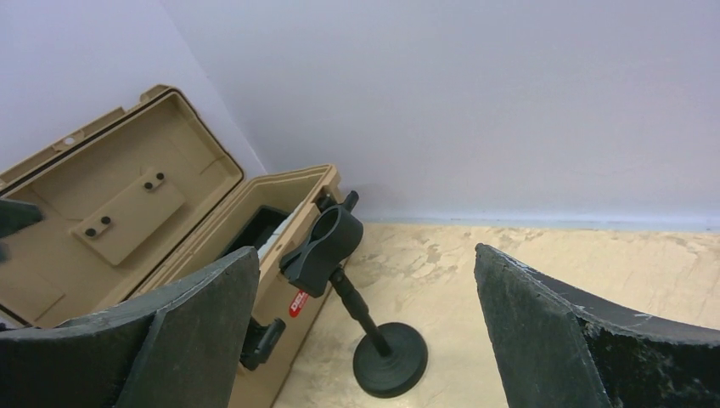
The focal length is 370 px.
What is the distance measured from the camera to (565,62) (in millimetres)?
458

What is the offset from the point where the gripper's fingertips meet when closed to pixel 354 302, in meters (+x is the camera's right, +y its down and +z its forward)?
(-0.013, 0.086, 0.298)

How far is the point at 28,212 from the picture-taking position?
26.6cm

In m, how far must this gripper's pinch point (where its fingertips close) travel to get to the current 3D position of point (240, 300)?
0.047

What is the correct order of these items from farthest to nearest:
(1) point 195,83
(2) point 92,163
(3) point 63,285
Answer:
(1) point 195,83 > (2) point 92,163 > (3) point 63,285

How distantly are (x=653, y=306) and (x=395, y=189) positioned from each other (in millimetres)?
455

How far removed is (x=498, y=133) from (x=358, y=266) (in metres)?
0.346

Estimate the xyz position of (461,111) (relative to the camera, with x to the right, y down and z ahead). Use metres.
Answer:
(0.147, -0.151, 0.572)

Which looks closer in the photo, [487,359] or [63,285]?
[487,359]

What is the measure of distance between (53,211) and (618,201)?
2.776ft

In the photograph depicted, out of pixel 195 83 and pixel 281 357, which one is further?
pixel 195 83

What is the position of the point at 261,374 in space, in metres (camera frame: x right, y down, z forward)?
(-0.149, 0.232, 0.515)

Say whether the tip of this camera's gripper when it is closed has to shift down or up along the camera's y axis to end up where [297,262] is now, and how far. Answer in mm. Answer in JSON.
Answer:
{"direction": "down", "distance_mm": 31}

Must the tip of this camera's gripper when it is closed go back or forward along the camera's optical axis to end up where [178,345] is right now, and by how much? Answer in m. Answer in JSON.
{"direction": "back", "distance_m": 0.062}

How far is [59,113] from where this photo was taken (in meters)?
0.602

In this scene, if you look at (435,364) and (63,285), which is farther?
(63,285)

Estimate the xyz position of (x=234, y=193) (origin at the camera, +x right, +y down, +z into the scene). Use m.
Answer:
(-0.276, -0.033, 0.770)

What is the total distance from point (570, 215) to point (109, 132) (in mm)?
769

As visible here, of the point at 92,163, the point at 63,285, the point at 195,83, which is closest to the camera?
the point at 63,285

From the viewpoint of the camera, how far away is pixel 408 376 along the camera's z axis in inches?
18.78

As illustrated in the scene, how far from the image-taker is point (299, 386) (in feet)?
1.800

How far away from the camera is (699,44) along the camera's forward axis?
388mm

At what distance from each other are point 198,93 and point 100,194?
30.4 centimetres

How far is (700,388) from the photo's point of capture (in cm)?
4.7

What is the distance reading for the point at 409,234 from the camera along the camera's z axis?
2.388ft

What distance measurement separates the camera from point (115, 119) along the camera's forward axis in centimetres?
61.1

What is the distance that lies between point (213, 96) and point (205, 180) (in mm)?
201
